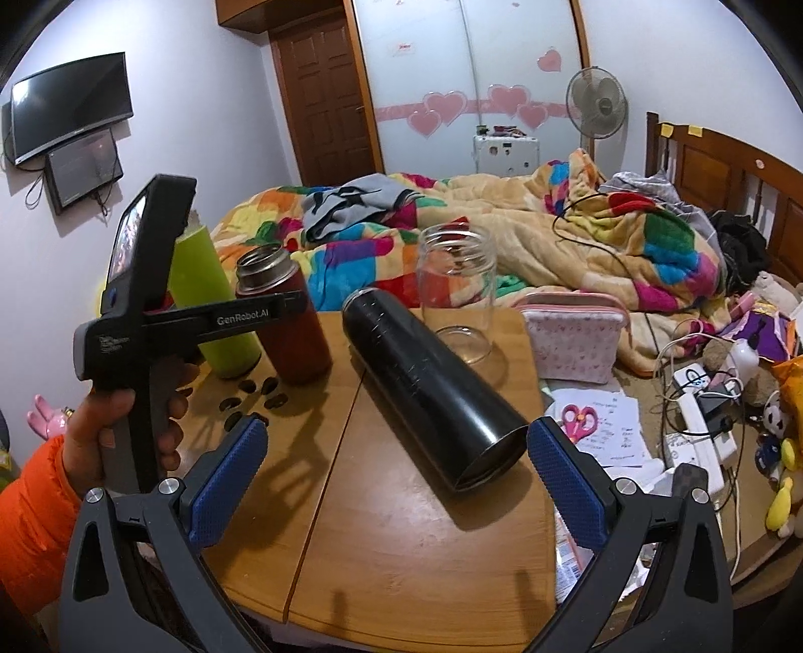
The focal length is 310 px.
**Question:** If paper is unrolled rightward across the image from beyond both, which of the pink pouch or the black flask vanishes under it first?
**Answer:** The black flask

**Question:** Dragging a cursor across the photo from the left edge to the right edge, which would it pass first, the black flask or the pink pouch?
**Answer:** The black flask

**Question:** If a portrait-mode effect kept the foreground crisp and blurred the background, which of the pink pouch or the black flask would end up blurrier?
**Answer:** The pink pouch

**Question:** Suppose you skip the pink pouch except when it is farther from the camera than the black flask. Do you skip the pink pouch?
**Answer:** No

